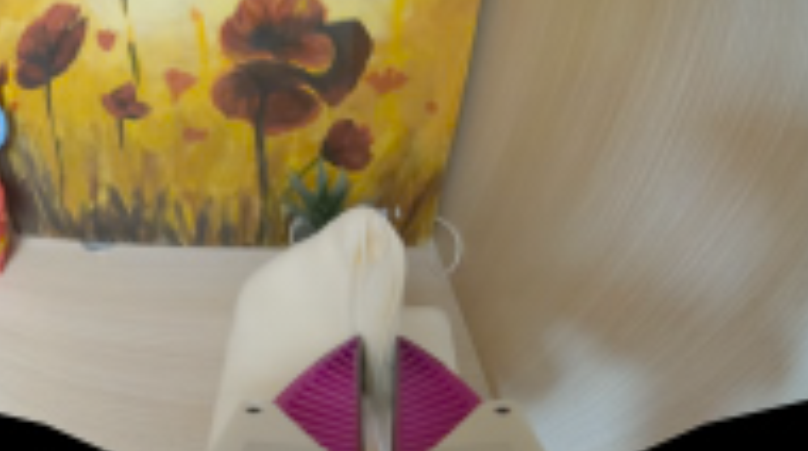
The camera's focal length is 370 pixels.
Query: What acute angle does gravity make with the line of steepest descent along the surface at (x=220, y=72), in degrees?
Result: approx. 11 deg
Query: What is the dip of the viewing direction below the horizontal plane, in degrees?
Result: approx. 43 deg
